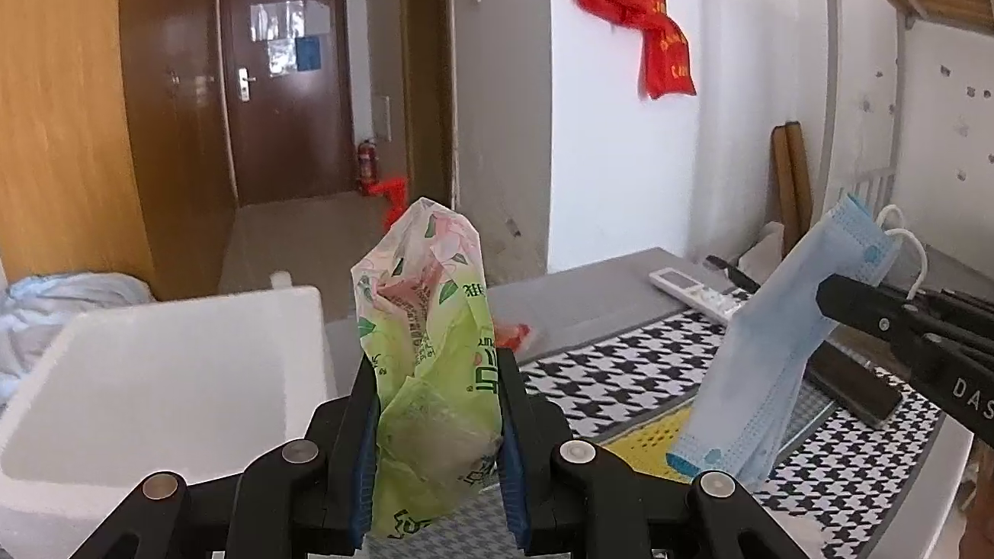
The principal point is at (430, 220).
Give three numbers, x, y, z, in centimetres: the position of the green packet relative to the camera, with axes x forward, y left, z up.
=> (11.3, 0.3, -1.4)
